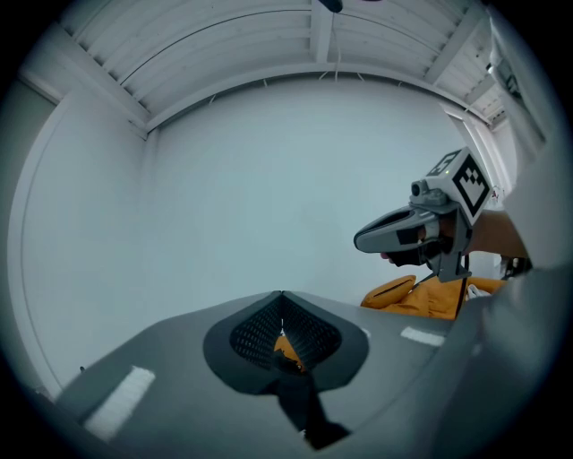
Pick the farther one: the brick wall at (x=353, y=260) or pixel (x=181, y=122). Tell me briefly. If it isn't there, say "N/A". N/A
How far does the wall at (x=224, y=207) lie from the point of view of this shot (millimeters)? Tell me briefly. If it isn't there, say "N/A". 880 mm, roughly.
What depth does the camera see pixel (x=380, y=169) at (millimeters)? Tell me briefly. I'd say 863 mm.
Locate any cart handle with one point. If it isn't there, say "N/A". N/A
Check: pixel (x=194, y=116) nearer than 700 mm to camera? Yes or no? no
